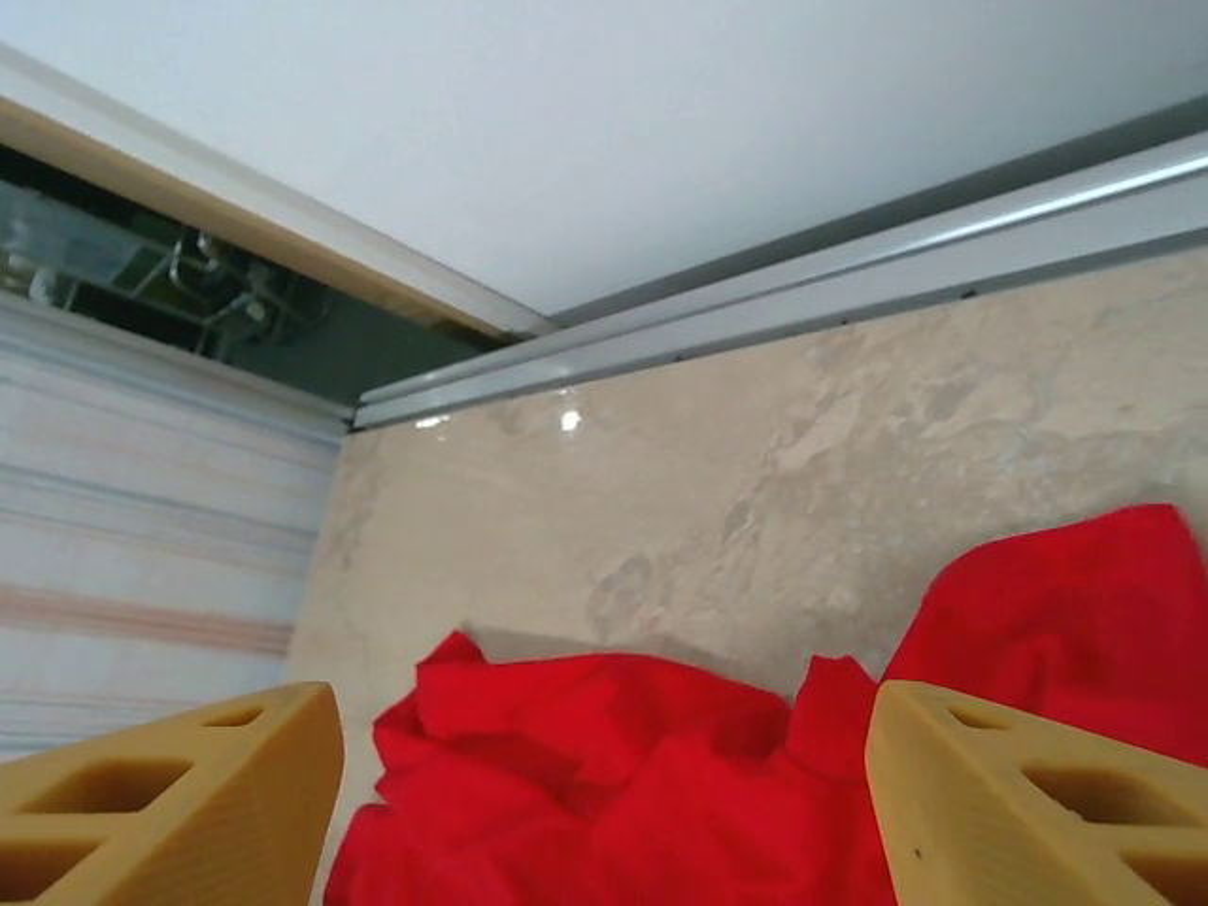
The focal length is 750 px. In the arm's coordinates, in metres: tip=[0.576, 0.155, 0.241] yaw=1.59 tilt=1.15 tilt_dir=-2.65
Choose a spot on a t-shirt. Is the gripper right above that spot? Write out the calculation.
T-shirt: at (661, 774)
Going straight down, the gripper lands at: (1113, 787)
Error right in the picture ≈ -0.168 m
Error up in the picture ≈ 0.011 m
Picture right, in the arm's axes = (cos(yaw), sin(yaw)) = (cos(1.59), sin(1.59)) = (-0.019, 1.000)
Picture up, in the arm's axes = (-sin(yaw), cos(yaw)) = (-1.000, -0.019)
Move = error right · picture right + error up · picture up = -0.168 · (-0.019, 1.000) + 0.011 · (-1.000, -0.019) = (-0.008, -0.168) m
New position = tip + move = (0.576, 0.155) + (-0.008, -0.168) = (0.568, -0.013) m
Distance to move = √((-0.008)² + (-0.168)²) = 0.168 m
Lined up (within 0.02 m)? 0.168 ≥ 0.02, so no
